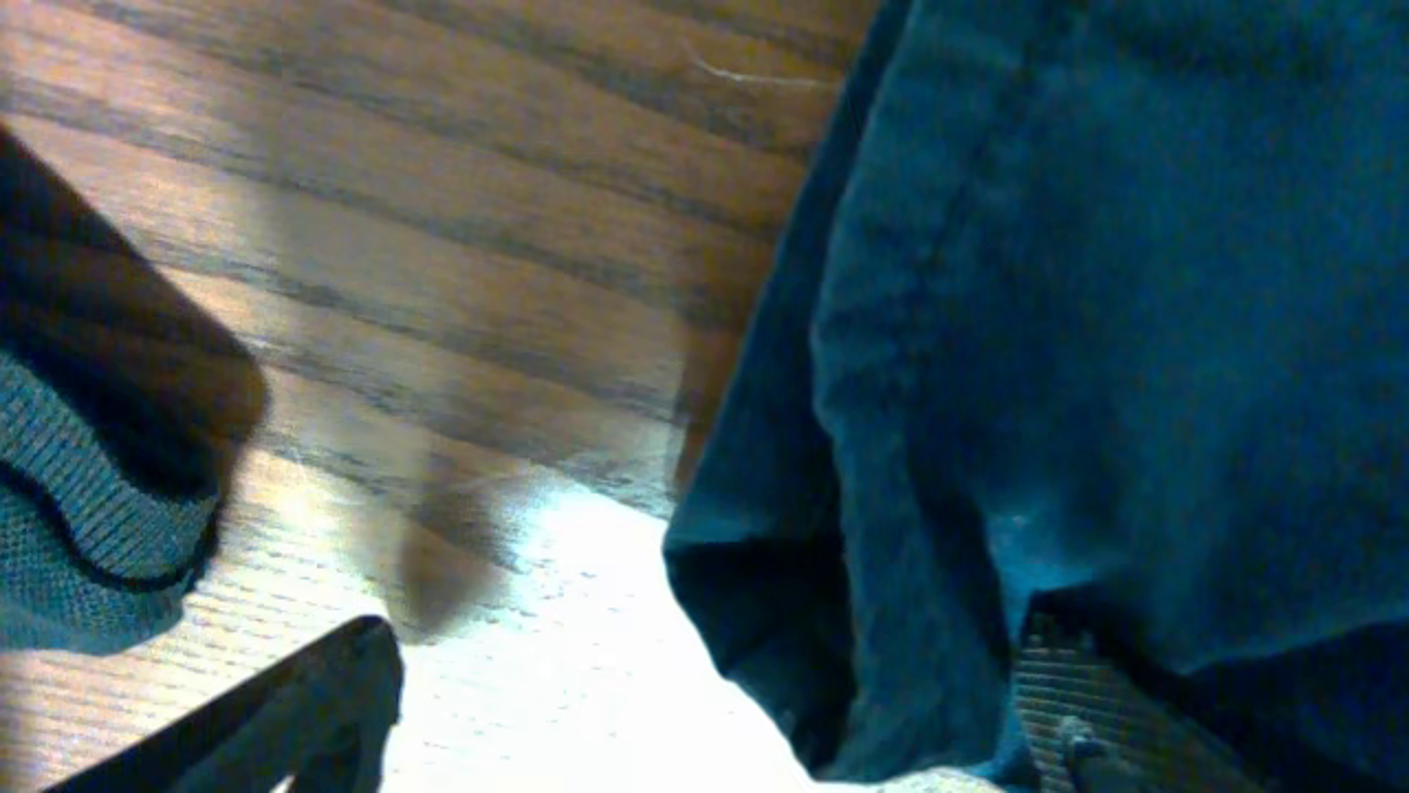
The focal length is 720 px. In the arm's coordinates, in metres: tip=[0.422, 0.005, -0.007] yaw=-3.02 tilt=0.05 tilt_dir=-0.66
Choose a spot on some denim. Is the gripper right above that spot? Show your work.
Denim: at (1064, 410)
Spot straight below the gripper: (705, 634)
Error right in the image ≈ 0.039 m
Error up in the image ≈ 0.038 m
Image right, in the arm's axes = (cos(yaw), sin(yaw)) = (cos(-3.02), sin(-3.02)) = (-0.993, -0.121)
Image up, in the arm's axes = (-sin(yaw), cos(yaw)) = (0.121, -0.993)
Move = error right × image right + error up × image up = 0.039 × (-0.993, -0.121) + 0.038 × (0.121, -0.993) = (-0.034, -0.042) m
New position = tip + move = (0.422, 0.005) + (-0.034, -0.042) = (0.388, -0.037) m
Distance to move = √((-0.034)² + (-0.042)²) = 0.054 m
Lined up (within 0.02 m)? 0.054 ≥ 0.02, so no
